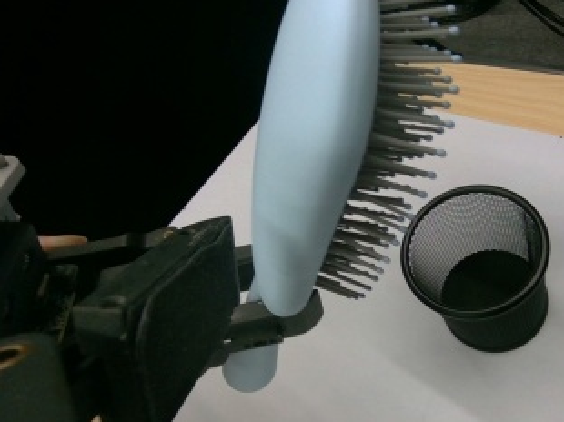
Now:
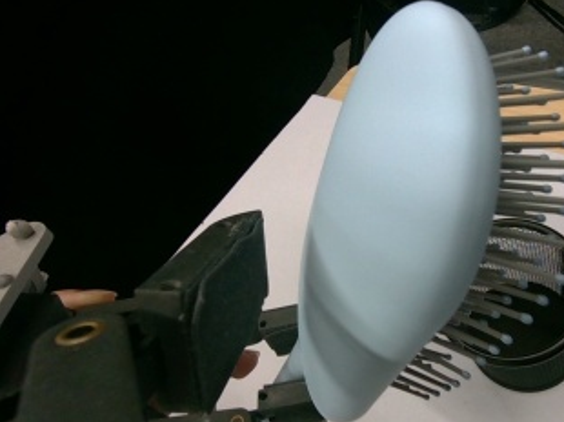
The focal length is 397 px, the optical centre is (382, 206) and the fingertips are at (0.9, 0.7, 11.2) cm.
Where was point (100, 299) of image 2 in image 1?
[71, 242]
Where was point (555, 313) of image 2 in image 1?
[512, 271]
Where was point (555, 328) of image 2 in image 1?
[510, 284]
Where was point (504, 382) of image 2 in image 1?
[468, 341]
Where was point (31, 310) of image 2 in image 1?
[4, 240]
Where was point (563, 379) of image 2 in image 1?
[528, 339]
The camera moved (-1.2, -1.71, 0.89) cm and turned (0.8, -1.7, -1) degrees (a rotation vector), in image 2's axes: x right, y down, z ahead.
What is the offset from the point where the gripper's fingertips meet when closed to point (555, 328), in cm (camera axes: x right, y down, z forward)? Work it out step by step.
Match in image 1: (510, 284)
Lens distortion: small
Without the rotation = (510, 284) rotated by (-0.8, 1.7, 1) degrees = (522, 293)
Shift in y = 293 - 328 = -35 px
Pixels from centre = 293 - 206 = 87 px
Depth = (focal length · move down - pixels from centre · move ahead) / shift = (397 · (-1.71) - 87 · 0.89) / (-35) = (-678.87 - 77.43) / (-35) = -756.3 / (-35) = 21.6 cm
Right of the camera = (x - centre x) · depth / focal length = (555 - 382) · 21.6 / 397 = 9.4 cm
Down from the camera = (y - centre y) · depth / focal length = (328 - 206) · 21.6 / 397 = 6.6 cm
Offset = (right, down, depth) - fingertips = (9.4, 6.6, 21.6) - (0.9, 0.7, 11.2) = (8.5, 5.9, 10.4) cm
Is that point where the fingertips would close? no
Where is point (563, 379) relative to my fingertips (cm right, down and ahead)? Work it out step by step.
Match in image 1: (528, 339)
Lens distortion: small
Without the rotation = (528, 339) rotated by (-0.8, 1.7, 1) degrees = (540, 349)
Shift in y = 349 - 379 = -30 px
Pixels from centre = 349 - 206 = 143 px
Depth = (focal length · move down - pixels from centre · move ahead) / shift = (397 · (-1.71) - 143 · 0.89) / (-30) = (-678.87 - 127.27) / (-30) = -806.14 / (-30) = 26.9 cm
Right of the camera = (x - centre x) · depth / focal length = (563 - 382) · 26.9 / 397 = 12.3 cm
Down from the camera = (y - centre y) · depth / focal length = (379 - 206) · 26.9 / 397 = 11.7 cm
Offset = (right, down, depth) - fingertips = (12.3, 11.7, 26.9) - (0.9, 0.7, 11.2) = (11.4, 11.0, 15.7) cm
Is that point where the fingertips would close? no
